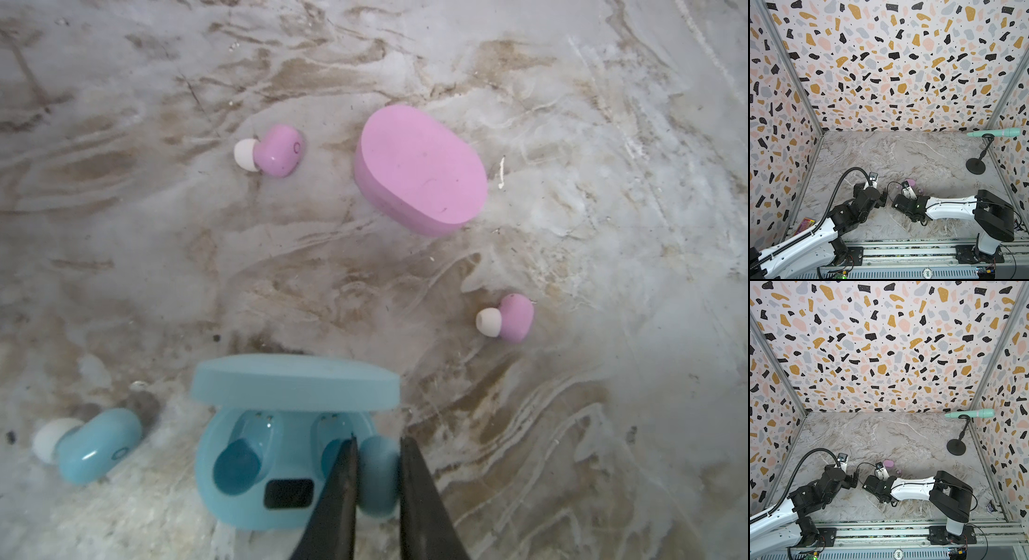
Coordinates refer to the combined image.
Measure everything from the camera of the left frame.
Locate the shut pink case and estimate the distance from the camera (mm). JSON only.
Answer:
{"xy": [420, 169], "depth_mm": 127}

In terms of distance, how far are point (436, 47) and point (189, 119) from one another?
133 mm

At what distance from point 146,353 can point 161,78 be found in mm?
107

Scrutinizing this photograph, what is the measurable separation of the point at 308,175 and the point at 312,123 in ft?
0.082

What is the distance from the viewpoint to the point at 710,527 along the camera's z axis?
6.45 inches

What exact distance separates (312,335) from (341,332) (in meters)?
0.012

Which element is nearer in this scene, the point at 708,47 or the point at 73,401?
the point at 73,401

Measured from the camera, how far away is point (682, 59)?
23.3 cm

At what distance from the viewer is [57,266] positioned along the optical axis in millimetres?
113

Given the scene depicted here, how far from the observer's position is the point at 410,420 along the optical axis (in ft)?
0.441

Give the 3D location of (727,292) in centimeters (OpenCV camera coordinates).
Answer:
(22.8, 0.8, 19.9)

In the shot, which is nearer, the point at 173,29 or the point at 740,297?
the point at 173,29

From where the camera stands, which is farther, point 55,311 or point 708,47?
point 708,47

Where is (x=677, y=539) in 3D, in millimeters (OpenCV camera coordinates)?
(153, 122, 157)

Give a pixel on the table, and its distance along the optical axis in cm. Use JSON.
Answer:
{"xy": [665, 243], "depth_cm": 19.3}

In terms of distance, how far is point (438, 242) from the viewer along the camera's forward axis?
0.153 metres

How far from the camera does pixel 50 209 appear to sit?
0.116 m

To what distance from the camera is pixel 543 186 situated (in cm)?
17.6

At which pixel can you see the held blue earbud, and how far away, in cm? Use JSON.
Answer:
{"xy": [377, 480], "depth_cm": 8.4}

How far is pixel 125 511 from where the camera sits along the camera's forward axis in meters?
0.106

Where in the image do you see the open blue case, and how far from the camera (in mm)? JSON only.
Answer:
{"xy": [238, 508], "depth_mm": 98}
